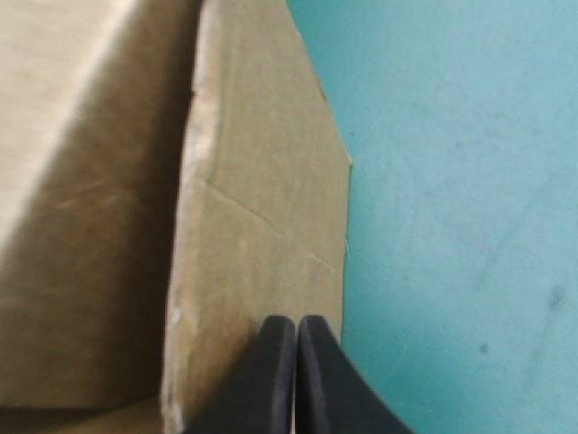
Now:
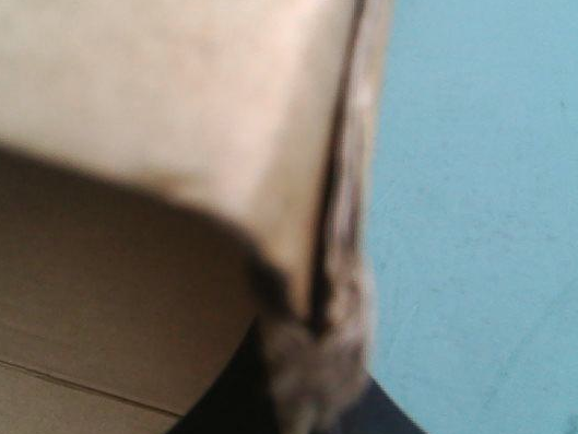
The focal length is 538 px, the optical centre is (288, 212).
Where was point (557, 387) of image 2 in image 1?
[542, 264]
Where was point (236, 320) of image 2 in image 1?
hidden
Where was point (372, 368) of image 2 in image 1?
[377, 265]
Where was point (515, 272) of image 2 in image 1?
[503, 168]
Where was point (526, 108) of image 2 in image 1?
[514, 5]
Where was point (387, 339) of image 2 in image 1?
[389, 240]
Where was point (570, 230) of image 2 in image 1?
[557, 121]
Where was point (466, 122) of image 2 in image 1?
[454, 29]
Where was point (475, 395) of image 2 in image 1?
[468, 278]
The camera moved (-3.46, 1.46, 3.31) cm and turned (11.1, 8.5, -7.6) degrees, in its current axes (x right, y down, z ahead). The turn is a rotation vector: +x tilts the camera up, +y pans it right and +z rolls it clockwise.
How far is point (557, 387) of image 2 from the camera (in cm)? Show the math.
Match in image 1: (542, 264)
Lens distortion: small
Without the rotation = (542, 264) rotated by (-11.1, -8.5, 7.6) degrees = (443, 395)
Shift in x = 443 − 557 = -114 px
Pixels from centre = 443 − 288 = 155 px
Depth = (focal length × move right − pixels from centre × move ahead) / shift = (538 × (-3.46) − 155 × 3.31) / (-114) = (-1861.48 − 513.05) / (-114) = -2374.53 / (-114) = 20.8 cm
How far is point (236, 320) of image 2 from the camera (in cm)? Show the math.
Match in image 1: hidden, so can't triangulate
Depth ≈ 21.7 cm
